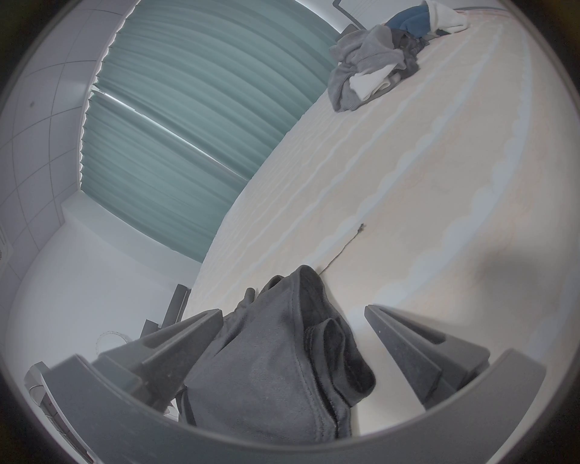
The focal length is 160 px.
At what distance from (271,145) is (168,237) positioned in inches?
75.93

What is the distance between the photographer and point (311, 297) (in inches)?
4.60

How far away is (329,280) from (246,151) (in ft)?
5.159

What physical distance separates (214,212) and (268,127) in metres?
1.143

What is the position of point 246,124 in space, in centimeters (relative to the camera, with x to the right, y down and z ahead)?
(-39.6, -98.7, 122.8)

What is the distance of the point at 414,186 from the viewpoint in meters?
0.100

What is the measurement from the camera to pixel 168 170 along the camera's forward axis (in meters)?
1.395

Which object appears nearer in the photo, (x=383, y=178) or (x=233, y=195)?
(x=383, y=178)

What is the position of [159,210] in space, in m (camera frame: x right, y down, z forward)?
(-1.706, -0.293, 1.684)

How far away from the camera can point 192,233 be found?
1.971m

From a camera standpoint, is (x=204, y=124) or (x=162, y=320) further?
(x=162, y=320)

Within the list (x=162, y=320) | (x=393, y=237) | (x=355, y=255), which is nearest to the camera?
(x=393, y=237)

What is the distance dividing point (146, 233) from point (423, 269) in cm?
287.9

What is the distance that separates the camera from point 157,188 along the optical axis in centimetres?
149.6

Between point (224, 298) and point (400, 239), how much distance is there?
33.7cm

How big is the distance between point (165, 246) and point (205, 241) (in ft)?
2.396

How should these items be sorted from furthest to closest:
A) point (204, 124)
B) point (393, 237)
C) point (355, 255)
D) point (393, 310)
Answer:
point (204, 124)
point (355, 255)
point (393, 237)
point (393, 310)

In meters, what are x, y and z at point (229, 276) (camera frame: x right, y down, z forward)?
(-0.147, 0.106, 0.360)

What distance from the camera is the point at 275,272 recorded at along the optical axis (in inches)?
8.08

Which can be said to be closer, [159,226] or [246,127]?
[246,127]

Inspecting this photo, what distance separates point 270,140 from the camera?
134.0cm

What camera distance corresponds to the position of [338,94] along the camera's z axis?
0.291 m

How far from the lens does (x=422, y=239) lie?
0.262 ft
